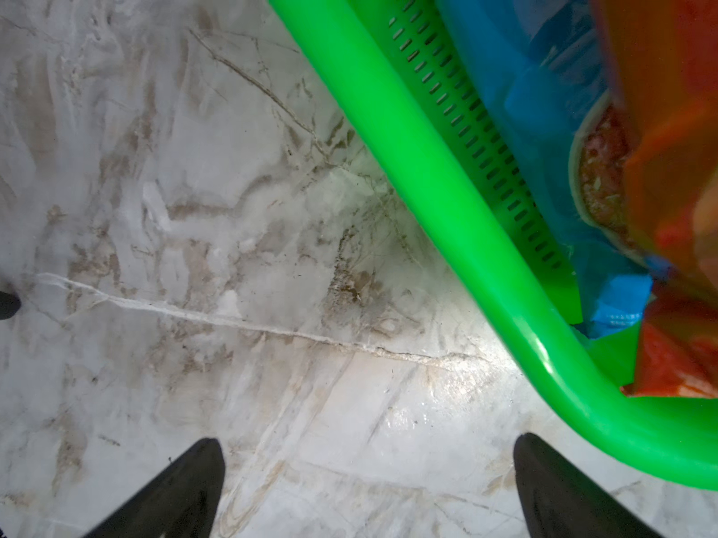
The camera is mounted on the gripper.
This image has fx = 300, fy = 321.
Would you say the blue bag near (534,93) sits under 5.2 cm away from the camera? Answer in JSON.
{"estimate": false}
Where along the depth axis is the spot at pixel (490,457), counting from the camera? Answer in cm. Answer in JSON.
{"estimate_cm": 18.0}
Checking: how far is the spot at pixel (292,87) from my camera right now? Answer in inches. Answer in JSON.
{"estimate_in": 6.8}
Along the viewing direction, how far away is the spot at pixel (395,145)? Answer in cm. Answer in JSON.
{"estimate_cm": 7.8}
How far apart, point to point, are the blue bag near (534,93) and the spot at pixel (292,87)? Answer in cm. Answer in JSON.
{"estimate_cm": 12.5}
